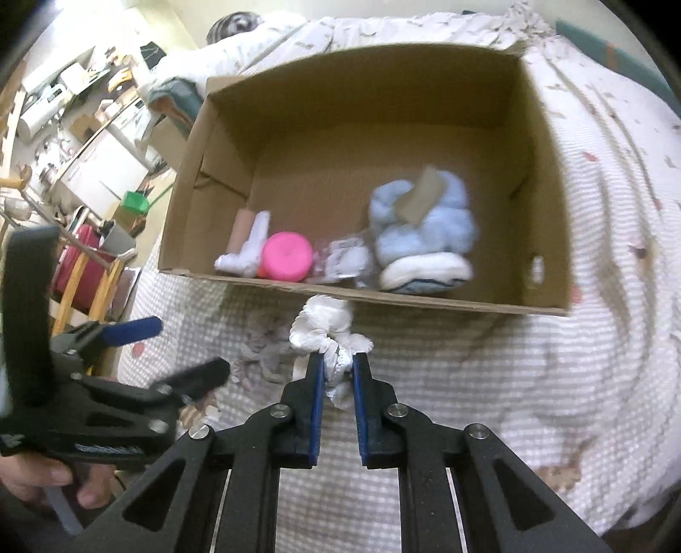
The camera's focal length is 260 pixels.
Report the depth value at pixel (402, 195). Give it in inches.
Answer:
7.3 inches
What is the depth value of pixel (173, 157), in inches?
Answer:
29.2 inches
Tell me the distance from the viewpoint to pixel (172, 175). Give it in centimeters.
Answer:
175.1 centimeters
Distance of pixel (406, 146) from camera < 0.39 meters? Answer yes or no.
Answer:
Yes
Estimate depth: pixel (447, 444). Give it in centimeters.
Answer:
6.5 centimeters
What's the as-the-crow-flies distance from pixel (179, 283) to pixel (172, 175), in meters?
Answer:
2.183 meters
